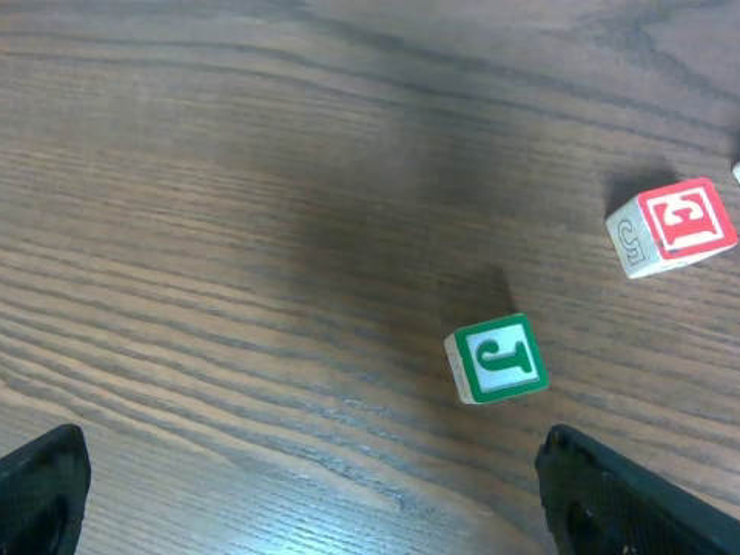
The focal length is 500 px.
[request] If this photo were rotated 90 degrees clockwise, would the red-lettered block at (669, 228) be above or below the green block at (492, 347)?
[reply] below
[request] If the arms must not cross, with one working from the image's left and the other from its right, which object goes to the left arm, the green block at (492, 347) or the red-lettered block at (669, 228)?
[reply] the green block
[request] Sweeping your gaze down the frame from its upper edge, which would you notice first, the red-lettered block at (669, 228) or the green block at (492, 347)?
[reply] the red-lettered block
